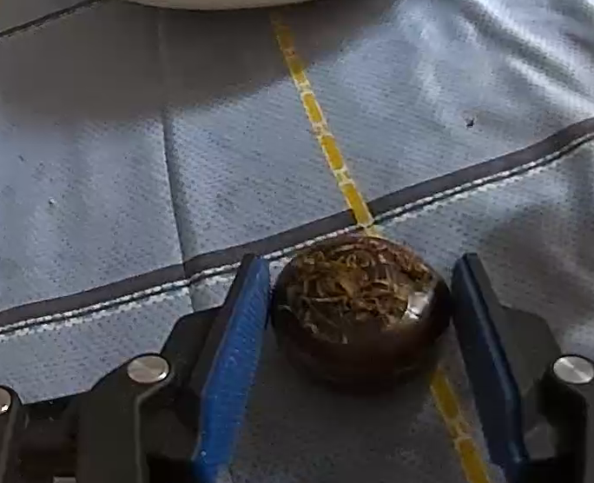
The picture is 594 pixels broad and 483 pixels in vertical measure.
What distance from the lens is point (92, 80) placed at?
205 millimetres

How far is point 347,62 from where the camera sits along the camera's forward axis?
190mm

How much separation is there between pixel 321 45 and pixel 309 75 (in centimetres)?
1.8

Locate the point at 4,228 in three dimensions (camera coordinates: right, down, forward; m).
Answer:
(-0.104, 0.000, 0.171)

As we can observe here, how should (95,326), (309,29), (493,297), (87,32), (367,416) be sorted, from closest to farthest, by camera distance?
(493,297) < (367,416) < (95,326) < (309,29) < (87,32)

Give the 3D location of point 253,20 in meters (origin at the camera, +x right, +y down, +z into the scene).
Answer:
(-0.020, -0.092, 0.211)

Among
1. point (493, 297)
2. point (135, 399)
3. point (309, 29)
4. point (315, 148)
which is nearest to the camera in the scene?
point (135, 399)

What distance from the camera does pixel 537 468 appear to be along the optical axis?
0.066m

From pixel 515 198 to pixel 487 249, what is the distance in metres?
0.020

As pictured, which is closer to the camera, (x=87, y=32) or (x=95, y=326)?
(x=95, y=326)

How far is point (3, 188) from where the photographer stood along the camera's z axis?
0.181 metres

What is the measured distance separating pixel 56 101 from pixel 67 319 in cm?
10.0

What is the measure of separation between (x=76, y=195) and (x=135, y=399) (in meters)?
0.116

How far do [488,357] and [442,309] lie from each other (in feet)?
0.099

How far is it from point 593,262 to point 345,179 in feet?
0.259

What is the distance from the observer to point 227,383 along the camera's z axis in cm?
8.8

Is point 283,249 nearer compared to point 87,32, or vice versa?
point 283,249

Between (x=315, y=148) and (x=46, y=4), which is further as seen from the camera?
(x=46, y=4)

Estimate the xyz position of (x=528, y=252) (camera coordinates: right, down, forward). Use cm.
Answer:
(6.5, 0.5, 14.1)

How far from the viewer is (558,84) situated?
17.1cm

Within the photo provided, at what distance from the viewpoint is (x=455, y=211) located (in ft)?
0.498

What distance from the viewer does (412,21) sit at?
199 millimetres

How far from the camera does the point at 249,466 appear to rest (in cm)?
12.3
